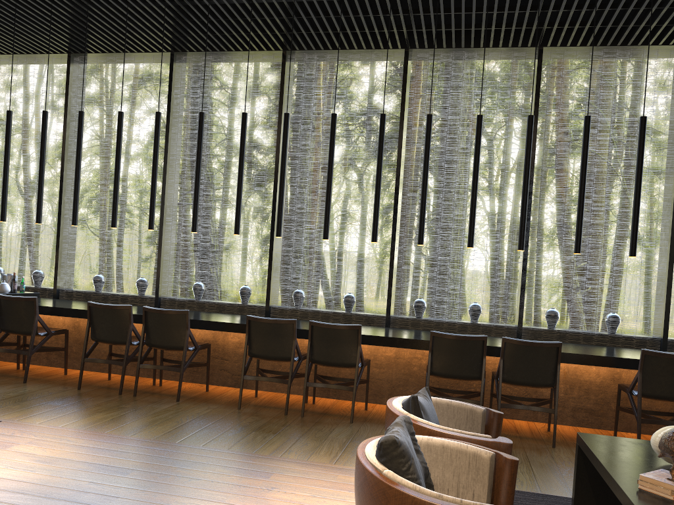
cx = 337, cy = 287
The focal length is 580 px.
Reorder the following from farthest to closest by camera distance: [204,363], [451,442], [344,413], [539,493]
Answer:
[204,363] → [344,413] → [539,493] → [451,442]

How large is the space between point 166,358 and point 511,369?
328 centimetres

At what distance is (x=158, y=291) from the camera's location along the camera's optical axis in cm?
750

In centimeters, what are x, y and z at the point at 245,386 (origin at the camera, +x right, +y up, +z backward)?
(-94, -102, -599)

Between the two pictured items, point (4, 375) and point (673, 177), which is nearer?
point (4, 375)

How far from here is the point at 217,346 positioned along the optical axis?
6.05 metres

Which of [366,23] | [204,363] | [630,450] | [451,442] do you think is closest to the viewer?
[451,442]

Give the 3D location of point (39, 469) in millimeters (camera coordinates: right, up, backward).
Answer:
(-1706, -1045, -3337)

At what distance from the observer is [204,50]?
7.31 m

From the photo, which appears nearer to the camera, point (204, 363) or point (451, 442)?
point (451, 442)

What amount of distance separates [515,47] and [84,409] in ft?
19.0

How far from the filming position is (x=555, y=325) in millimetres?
6550

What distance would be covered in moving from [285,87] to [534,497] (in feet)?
18.4

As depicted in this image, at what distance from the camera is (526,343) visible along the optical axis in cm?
461

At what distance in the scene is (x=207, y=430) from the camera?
437 centimetres

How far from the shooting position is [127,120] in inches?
865

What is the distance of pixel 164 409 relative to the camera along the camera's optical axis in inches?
193

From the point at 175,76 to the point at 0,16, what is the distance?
2012mm

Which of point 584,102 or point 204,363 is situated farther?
point 584,102

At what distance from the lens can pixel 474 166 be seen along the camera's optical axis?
5.52 metres

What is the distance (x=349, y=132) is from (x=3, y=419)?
17364mm

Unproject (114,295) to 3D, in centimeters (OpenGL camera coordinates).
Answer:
(-294, -11, -770)

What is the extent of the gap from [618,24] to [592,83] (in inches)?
561
